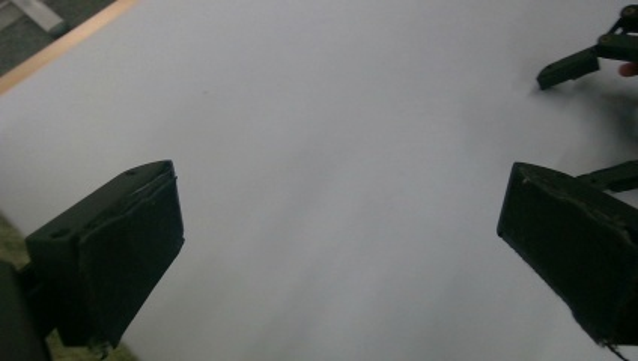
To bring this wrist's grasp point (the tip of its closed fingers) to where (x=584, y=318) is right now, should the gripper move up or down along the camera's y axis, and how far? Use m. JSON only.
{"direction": "down", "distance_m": 0.026}

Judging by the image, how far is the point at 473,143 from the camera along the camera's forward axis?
26.3 cm

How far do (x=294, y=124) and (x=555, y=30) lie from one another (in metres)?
0.268

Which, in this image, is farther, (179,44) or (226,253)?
(179,44)

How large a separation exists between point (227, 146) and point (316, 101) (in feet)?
0.270

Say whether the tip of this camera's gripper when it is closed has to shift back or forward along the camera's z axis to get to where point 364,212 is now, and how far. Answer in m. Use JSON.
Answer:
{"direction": "forward", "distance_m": 0.129}

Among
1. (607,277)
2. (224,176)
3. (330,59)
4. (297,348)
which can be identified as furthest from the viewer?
(330,59)

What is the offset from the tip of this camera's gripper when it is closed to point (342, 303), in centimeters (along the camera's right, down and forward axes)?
(0.5, 7.9, 10.5)

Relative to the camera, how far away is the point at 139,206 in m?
0.072

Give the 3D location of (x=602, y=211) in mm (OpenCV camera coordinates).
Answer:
(56, 6, 65)

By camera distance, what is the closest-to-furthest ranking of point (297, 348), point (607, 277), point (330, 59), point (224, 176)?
point (607, 277)
point (297, 348)
point (224, 176)
point (330, 59)

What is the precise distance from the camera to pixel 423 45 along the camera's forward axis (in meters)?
0.299

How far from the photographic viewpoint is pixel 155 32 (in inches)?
11.84

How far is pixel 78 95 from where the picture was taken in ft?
0.899

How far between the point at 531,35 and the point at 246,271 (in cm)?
33.2

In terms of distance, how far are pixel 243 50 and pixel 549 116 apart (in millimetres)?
272

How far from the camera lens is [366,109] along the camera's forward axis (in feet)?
0.896

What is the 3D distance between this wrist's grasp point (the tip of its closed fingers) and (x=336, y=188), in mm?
136

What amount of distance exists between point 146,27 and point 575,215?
35.2cm

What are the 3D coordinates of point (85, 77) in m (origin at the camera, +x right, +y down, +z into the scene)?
(-0.203, -0.090, 0.281)

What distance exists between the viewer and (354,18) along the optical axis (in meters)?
0.309

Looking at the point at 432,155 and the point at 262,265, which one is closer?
the point at 262,265

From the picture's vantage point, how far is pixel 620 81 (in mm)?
288

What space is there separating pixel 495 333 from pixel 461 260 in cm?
4.9

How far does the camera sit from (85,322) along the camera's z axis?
6.0 cm

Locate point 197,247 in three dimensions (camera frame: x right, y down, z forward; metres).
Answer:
(-0.085, 0.047, 0.229)

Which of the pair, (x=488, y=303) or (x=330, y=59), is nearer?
(x=488, y=303)
